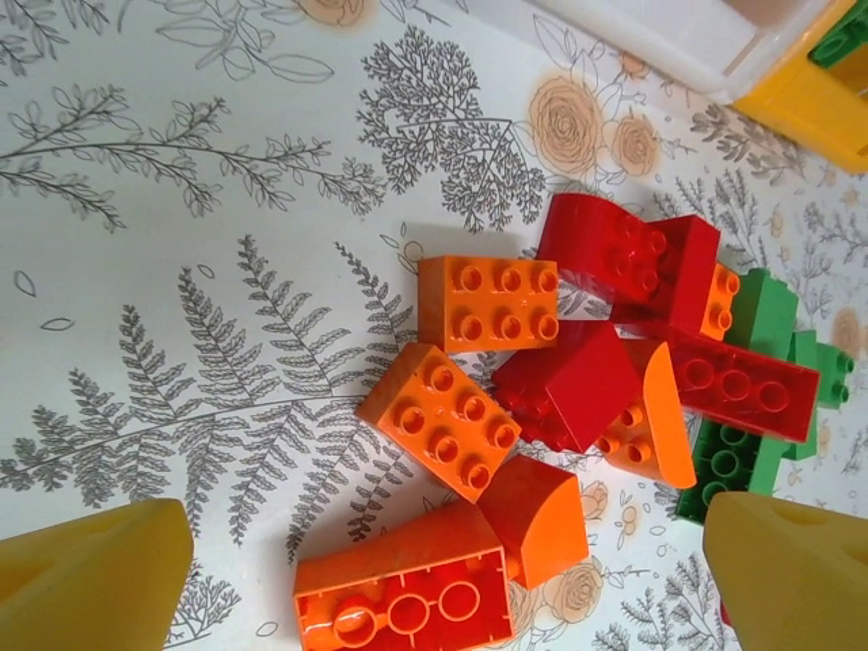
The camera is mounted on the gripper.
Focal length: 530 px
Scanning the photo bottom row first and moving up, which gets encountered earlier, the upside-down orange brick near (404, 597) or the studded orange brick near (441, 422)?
The upside-down orange brick.
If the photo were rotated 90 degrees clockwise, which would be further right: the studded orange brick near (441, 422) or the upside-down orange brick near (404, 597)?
The studded orange brick.
